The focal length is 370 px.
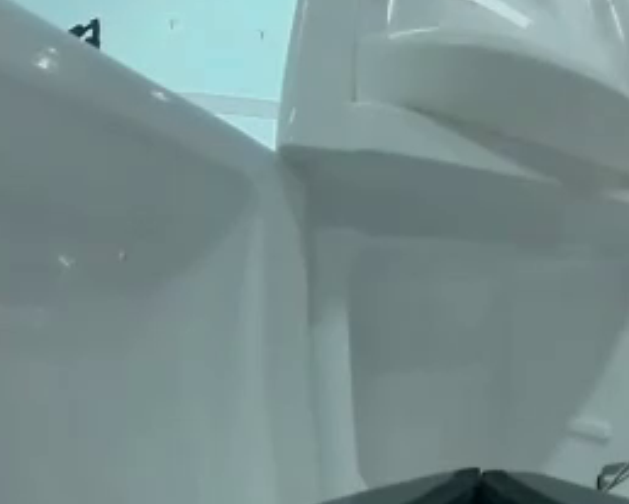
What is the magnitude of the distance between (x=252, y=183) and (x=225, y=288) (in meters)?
0.040

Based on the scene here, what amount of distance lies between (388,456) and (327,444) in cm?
20.0

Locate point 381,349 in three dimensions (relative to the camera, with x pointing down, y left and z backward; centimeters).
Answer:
(9.1, -5.9, -33.6)

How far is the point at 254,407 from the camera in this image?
0.465ft

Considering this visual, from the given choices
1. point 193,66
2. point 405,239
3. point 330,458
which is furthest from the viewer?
point 193,66

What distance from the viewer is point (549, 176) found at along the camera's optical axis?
0.528 ft

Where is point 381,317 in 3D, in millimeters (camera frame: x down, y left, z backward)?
(62, -60, -342)

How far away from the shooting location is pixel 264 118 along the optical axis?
34.86 inches

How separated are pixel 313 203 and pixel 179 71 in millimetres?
872

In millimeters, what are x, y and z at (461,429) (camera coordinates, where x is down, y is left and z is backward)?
(189, -143, -339)

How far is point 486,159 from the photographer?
0.516ft

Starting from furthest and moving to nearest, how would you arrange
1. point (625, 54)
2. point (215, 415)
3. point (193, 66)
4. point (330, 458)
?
point (193, 66), point (625, 54), point (330, 458), point (215, 415)

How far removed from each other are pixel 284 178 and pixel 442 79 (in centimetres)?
8.0

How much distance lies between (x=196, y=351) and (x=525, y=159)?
0.551 ft

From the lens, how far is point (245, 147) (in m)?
0.145

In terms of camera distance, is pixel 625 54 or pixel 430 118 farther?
pixel 625 54

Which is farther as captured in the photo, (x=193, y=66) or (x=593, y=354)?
(x=193, y=66)

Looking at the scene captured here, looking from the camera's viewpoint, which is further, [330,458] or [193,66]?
[193,66]

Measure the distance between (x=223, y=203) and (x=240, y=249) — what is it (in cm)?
1.8

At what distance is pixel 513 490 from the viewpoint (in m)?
0.076

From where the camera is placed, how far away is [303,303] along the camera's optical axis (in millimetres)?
163

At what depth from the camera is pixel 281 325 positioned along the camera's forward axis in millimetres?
153

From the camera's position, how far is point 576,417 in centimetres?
25.6
